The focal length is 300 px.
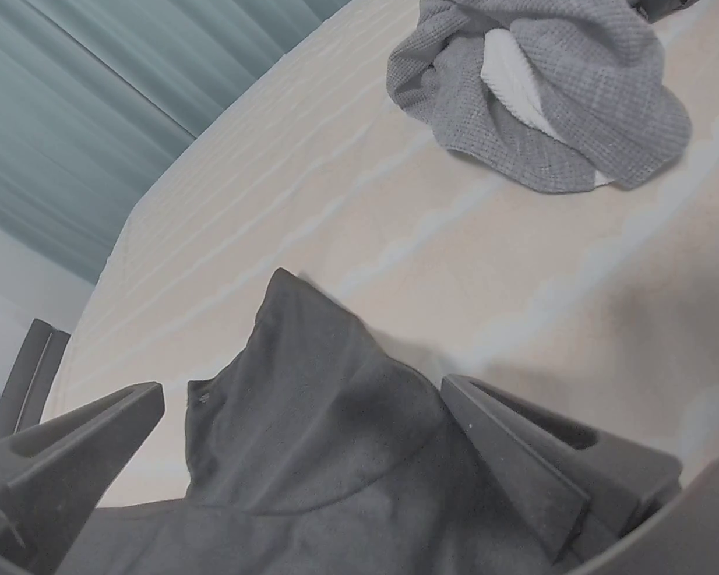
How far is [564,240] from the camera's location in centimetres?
13.6

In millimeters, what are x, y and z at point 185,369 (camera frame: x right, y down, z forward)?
(-162, 85, 259)

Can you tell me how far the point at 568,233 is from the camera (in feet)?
0.445

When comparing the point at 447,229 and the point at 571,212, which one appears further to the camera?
the point at 447,229

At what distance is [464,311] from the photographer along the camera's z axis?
151 mm

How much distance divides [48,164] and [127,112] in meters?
0.631

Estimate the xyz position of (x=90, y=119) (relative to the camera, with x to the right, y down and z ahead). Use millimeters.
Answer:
(-1218, -742, 893)

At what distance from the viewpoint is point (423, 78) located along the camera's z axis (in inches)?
8.49

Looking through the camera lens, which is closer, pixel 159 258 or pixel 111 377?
pixel 111 377

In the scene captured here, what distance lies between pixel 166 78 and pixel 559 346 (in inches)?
57.68

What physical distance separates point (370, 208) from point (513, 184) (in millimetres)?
99

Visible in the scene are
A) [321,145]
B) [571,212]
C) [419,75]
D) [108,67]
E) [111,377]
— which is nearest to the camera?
[571,212]

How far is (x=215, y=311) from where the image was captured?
27.7 cm

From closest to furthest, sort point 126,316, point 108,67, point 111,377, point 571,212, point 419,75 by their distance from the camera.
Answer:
1. point 571,212
2. point 419,75
3. point 111,377
4. point 126,316
5. point 108,67

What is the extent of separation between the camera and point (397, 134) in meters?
0.239

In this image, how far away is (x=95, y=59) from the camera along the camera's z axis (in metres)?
0.710

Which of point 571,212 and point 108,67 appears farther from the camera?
point 108,67

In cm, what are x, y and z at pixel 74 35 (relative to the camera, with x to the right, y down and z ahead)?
(-110.5, -98.8, 59.0)

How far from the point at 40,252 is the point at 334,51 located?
242.7 centimetres

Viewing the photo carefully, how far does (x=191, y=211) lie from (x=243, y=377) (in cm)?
42.4

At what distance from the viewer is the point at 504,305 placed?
14.1 cm

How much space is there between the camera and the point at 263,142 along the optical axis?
1.411 ft

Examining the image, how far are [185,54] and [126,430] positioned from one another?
4.545ft
